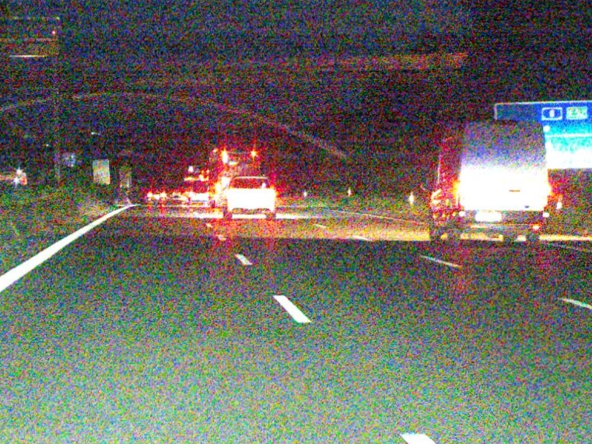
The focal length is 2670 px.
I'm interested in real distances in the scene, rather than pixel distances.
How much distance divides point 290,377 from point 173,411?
9.55 ft

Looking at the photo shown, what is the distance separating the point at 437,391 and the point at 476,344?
5297mm

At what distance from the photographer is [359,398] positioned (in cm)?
1810

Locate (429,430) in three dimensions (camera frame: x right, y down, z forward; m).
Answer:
(0.79, 1.23, 15.81)

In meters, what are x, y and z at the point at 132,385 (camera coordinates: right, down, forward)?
(-1.15, 1.15, 18.82)

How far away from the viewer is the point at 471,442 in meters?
15.2

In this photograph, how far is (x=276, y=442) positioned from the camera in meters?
15.1

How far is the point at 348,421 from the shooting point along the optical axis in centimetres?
1641

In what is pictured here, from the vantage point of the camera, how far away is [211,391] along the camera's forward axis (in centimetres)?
1853

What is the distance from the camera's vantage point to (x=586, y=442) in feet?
50.0

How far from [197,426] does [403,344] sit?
816 cm

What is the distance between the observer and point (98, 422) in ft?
53.0

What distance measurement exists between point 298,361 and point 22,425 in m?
5.80

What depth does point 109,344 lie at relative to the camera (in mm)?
23410

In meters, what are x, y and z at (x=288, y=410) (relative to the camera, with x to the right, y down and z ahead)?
(-0.05, 1.20, 17.07)

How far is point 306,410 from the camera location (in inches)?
672
